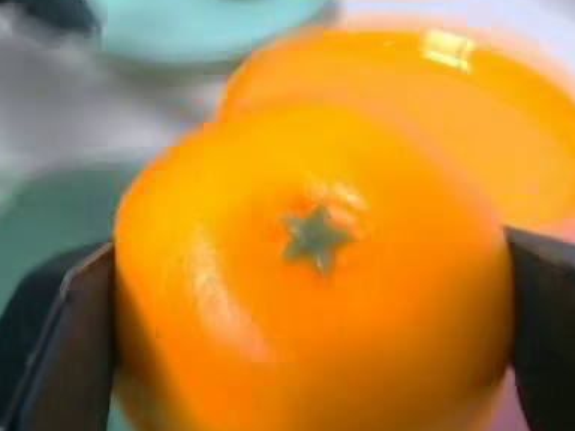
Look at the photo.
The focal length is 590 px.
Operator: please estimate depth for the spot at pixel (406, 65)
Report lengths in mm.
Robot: 367 mm.
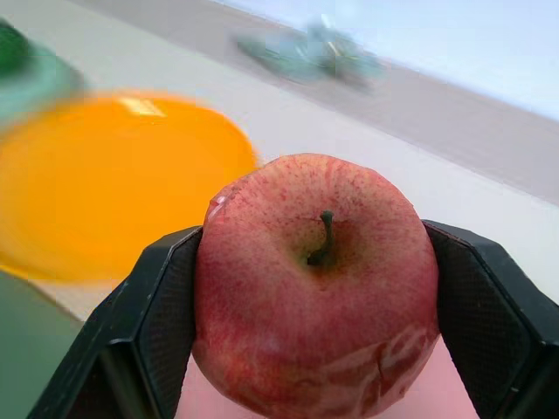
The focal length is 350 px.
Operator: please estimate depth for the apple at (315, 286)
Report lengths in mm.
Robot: 76 mm.
